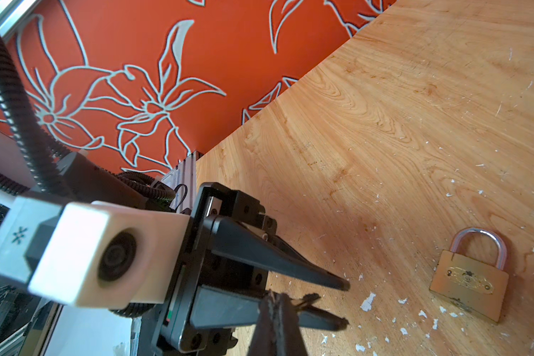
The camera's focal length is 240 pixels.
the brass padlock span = 0.08 m
